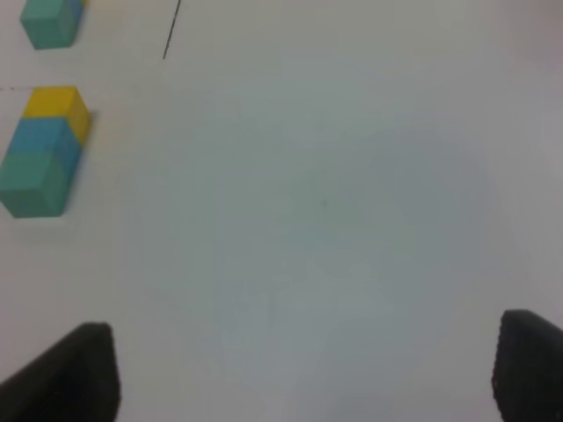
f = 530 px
Q: Where along the depth axis is the surface at (445, 262), counting from the camera?
A) 15.5 inches
B) 22.3 inches
C) 31.9 inches
A: A) 15.5 inches
Q: So which is further, the surface at (252, 97) or the surface at (143, 367)?
A) the surface at (143, 367)
B) the surface at (252, 97)
A: B) the surface at (252, 97)
Q: distance from camera to the surface at (149, 315)?
A) 8.5 inches
B) 15.2 inches
C) 4.8 inches
D) 27.1 inches
A: B) 15.2 inches
Q: Measure the surface at (143, 367) to the surface at (168, 382), straight line.
A) 0.4 inches
B) 0.8 inches
A: B) 0.8 inches
Q: If I'm looking through this camera, how far away is the surface at (213, 134)?
A) 12.5 inches
B) 8.0 inches
C) 19.7 inches
A: C) 19.7 inches
Q: Need depth of the surface at (186, 366) from the camera.
A) 28.4 inches
B) 7.0 inches
C) 3.5 inches
D) 14.2 inches
A: D) 14.2 inches
